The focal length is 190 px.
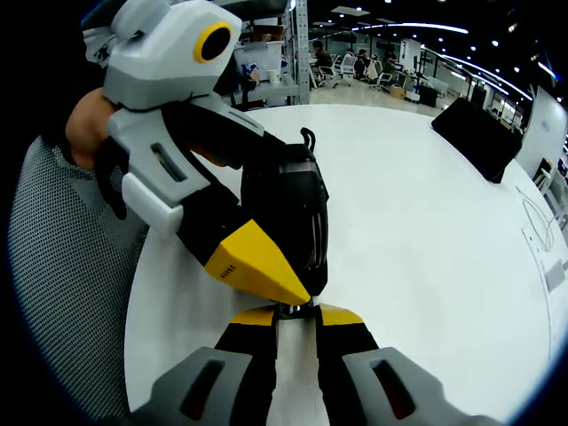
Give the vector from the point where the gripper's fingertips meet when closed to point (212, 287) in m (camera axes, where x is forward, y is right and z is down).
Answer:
(0.008, -0.067, -0.006)

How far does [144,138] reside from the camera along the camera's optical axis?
0.062 meters

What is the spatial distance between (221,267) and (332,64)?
4480 mm

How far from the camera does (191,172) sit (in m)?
0.073

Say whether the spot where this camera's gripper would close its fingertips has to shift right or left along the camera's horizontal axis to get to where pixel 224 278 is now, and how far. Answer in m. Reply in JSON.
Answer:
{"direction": "left", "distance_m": 0.034}

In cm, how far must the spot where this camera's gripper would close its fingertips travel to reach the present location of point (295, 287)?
5.2

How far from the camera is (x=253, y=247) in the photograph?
75 mm

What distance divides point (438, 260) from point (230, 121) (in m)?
0.214

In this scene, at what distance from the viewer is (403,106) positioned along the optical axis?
102.68 inches

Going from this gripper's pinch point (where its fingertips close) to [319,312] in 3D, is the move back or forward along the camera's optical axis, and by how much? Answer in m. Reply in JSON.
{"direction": "back", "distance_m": 0.031}

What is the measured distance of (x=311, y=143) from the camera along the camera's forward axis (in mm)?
263

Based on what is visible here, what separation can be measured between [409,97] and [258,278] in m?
4.652

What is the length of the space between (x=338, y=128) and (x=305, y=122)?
0.063 meters

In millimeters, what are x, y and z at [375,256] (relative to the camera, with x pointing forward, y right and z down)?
(145, 71, 32)

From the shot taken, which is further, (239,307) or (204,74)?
(239,307)

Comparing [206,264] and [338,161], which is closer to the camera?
[206,264]

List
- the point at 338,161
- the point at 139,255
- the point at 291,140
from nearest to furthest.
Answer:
the point at 139,255 < the point at 338,161 < the point at 291,140

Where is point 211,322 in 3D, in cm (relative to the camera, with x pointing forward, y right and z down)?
(11.5, -5.9, 7.7)

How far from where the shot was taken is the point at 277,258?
8.1 cm

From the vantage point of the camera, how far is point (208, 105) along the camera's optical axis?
10.8 centimetres

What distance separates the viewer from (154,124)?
2.71 inches

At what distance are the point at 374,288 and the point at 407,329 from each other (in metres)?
0.045

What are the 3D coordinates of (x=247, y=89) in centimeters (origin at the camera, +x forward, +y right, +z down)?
(74.3, -21.6, -62.9)

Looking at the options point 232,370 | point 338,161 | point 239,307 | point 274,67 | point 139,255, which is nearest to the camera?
point 232,370

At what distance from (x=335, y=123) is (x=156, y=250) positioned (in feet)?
1.134

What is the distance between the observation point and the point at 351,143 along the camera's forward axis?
0.265 meters

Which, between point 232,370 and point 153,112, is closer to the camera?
point 232,370
